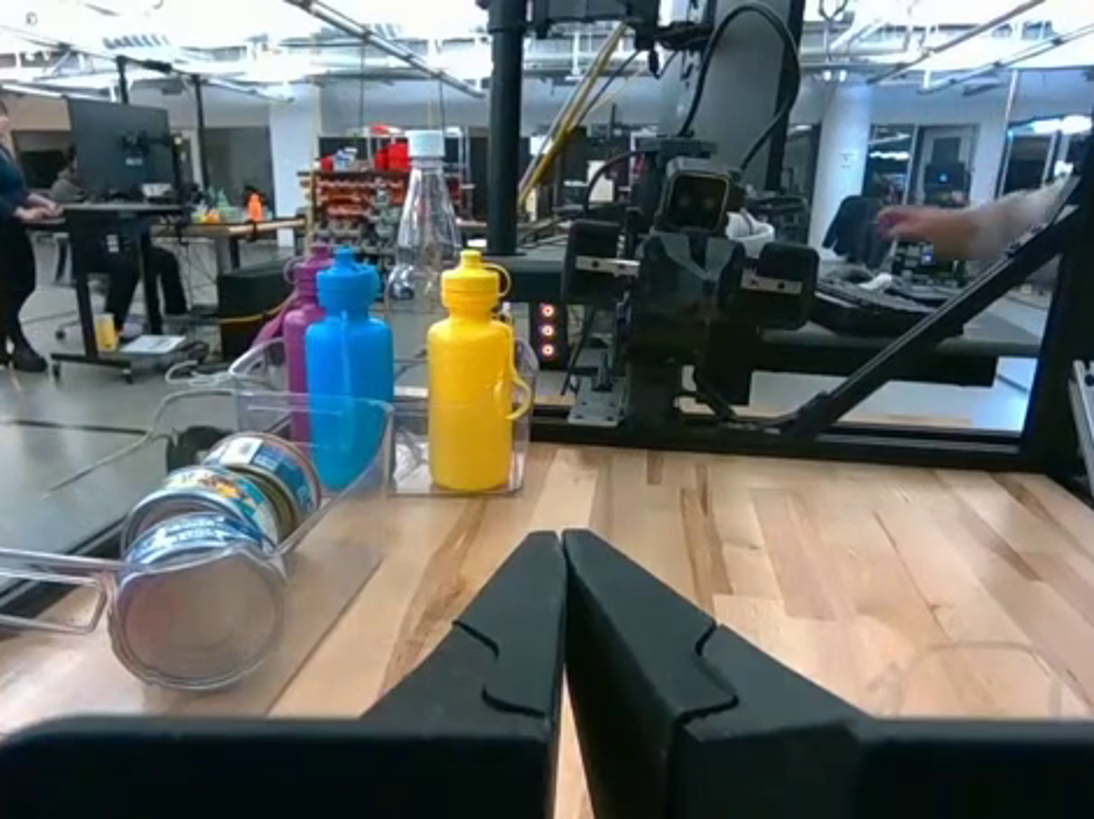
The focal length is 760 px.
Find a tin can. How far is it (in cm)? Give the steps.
Position in the image: (199, 596)
Opposite edges: (197, 513), (197, 689)
Span in the image = 689 - 513 = 176 px
Real span: about 9.0 cm
Depth = focal length * real span / span in the image = 760 * 9.0 / 176 = 38.9 cm
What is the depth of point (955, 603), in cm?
47.1
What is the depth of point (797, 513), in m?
0.60
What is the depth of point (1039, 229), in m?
0.64
